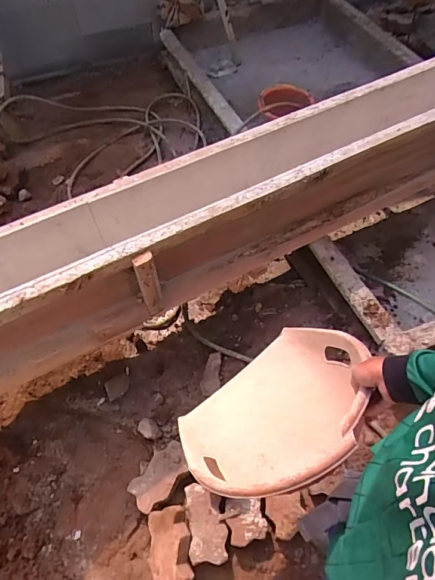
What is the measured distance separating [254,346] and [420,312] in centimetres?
63.7

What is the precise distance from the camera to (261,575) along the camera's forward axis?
1.17 m

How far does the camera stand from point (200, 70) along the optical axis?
7.701 ft

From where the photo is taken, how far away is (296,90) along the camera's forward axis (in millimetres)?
2230

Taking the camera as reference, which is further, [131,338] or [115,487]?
[131,338]

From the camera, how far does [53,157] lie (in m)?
2.26

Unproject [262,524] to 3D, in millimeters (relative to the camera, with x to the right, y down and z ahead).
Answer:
(134, 696, 1177)

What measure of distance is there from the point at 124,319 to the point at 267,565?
0.86 metres

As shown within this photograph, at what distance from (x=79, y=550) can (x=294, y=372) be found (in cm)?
91.3

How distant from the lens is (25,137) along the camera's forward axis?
7.190 ft

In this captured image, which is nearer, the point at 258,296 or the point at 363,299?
the point at 363,299

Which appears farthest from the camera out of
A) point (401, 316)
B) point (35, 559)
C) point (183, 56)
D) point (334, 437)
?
point (183, 56)

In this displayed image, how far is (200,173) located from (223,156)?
0.10 metres

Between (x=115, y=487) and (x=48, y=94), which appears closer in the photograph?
(x=115, y=487)

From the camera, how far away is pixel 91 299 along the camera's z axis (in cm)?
115.5

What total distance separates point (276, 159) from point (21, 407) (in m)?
1.32

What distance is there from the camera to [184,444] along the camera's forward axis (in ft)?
2.86

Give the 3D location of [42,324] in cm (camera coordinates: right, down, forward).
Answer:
(-50.6, 10.0, 114.5)

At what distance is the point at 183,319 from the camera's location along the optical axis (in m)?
1.64

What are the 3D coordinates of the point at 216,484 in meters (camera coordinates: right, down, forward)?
(-0.002, 0.354, 0.723)

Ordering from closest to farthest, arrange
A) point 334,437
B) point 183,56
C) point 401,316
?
1. point 334,437
2. point 401,316
3. point 183,56

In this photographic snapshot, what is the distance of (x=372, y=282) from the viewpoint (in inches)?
63.22

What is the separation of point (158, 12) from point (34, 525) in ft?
8.30
